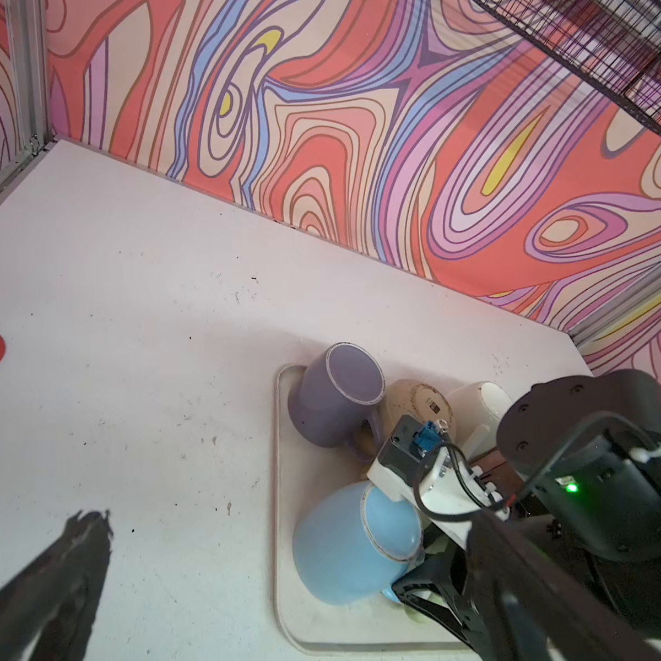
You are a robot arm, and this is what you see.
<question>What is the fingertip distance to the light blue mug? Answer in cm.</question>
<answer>22.9</answer>
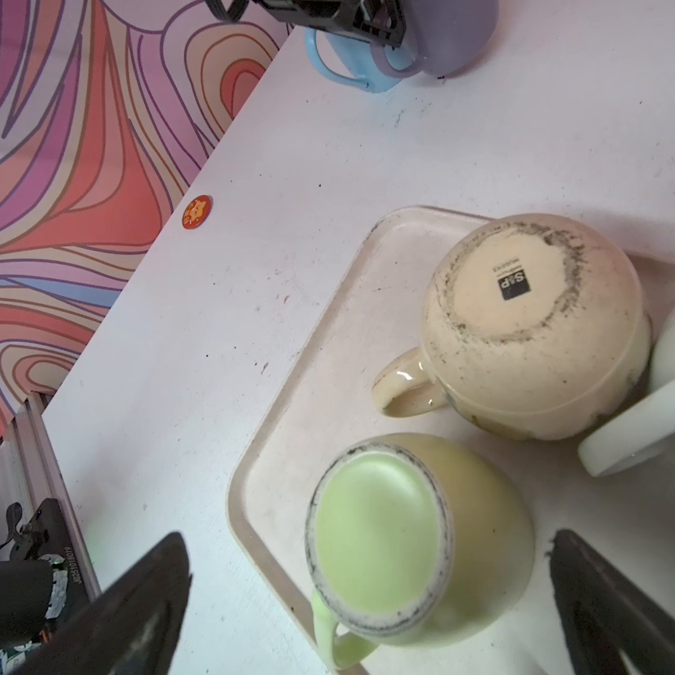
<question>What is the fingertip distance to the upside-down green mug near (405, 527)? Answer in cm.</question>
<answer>3.7</answer>
